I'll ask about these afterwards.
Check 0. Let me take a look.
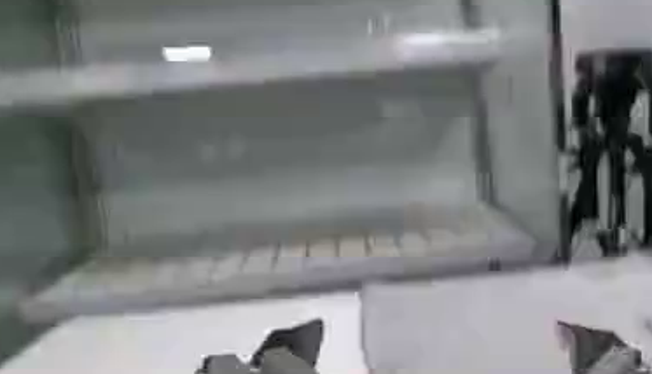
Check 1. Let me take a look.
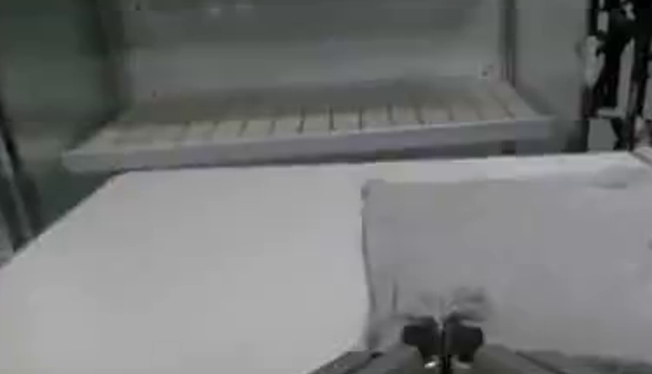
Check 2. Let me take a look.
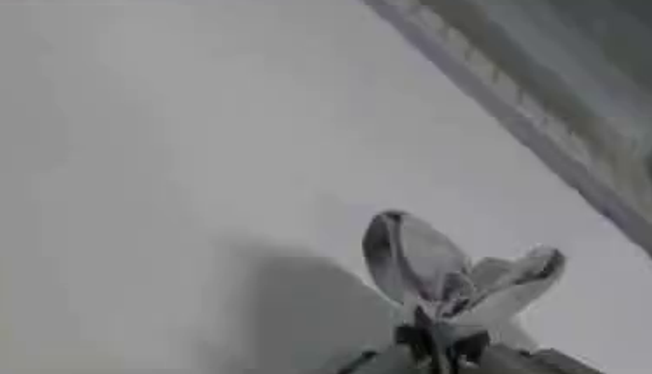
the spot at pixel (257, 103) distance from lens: 350 mm.
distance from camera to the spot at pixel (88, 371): 187 mm.
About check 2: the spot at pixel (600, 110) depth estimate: 1202 mm.
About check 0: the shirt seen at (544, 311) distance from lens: 553 mm.
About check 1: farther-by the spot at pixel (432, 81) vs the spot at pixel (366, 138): 302 mm.
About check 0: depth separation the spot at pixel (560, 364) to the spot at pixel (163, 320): 223 mm.
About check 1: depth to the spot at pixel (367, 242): 508 mm.
